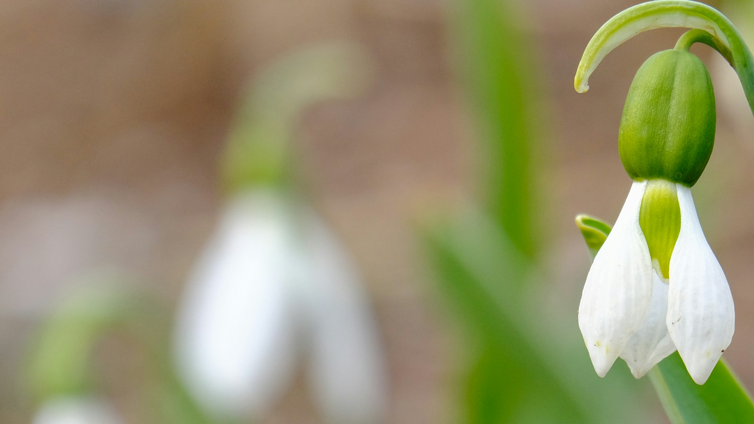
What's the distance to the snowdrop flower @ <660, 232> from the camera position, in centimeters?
That's 15.3 cm.
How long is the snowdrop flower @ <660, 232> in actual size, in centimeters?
Best guess, 3.1 cm.
